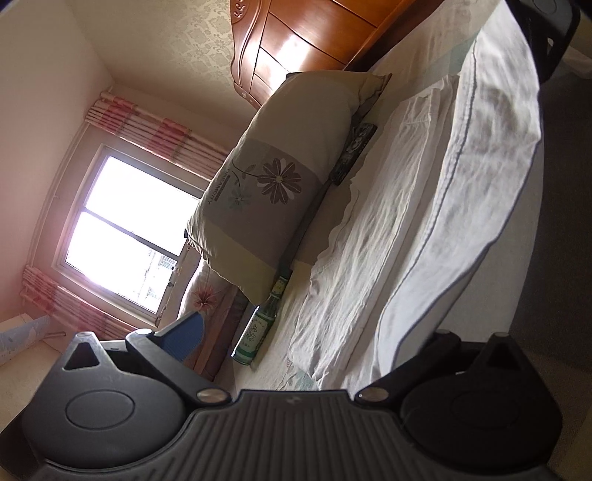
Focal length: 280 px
Operator: The spot at pixel (290, 172) is how far from the camera? Round it. Reply in plain English.
Robot: The spot at pixel (290, 172) sits about 62 cm away.
Operator: What is the true 3D distance from the spot at pixel (117, 134) to the spot at pixel (167, 138)? Round it. Reply in plain English.
Robot: Roughly 56 cm.
Operator: Is the spot at pixel (117, 134) further back in the scene than the spot at pixel (213, 23)? Yes or no?
Robot: yes
Operator: Kindly provide the distance between the spot at pixel (213, 23) and the spot at pixel (140, 158). Round it. Reply in plain English.
Robot: 169 cm
